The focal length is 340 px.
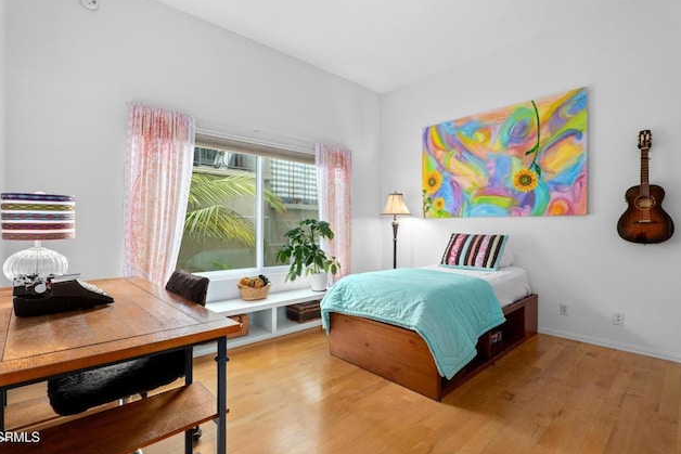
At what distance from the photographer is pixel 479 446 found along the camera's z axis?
1.64 meters

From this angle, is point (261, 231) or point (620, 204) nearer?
point (620, 204)

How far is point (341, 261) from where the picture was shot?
409 cm

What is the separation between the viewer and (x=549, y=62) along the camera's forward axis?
127 inches

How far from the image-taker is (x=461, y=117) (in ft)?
12.6

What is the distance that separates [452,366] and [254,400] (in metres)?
1.22

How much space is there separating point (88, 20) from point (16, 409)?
8.36ft

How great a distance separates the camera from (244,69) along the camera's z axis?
331 centimetres

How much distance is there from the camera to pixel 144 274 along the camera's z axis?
2637 millimetres

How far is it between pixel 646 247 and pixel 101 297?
3.67 m

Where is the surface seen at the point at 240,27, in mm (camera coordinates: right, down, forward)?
(-930, -1848, 3159)

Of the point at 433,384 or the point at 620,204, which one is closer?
the point at 433,384

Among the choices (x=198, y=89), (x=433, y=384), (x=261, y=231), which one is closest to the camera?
(x=433, y=384)

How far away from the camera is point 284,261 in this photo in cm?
356

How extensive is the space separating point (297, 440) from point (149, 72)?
2.87 meters

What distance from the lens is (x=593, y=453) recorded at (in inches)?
62.5

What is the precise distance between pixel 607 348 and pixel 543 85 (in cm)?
243

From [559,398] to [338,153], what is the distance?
10.1ft

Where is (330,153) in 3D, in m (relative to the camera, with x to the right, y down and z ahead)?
(-0.12, -0.86, 3.98)

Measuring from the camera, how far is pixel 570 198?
3.06m

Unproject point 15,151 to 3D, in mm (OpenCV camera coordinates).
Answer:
(-2124, -496, 2229)

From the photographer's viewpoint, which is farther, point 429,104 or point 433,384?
point 429,104

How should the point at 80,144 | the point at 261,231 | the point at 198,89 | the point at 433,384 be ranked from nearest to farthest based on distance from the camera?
the point at 433,384 < the point at 80,144 < the point at 198,89 < the point at 261,231
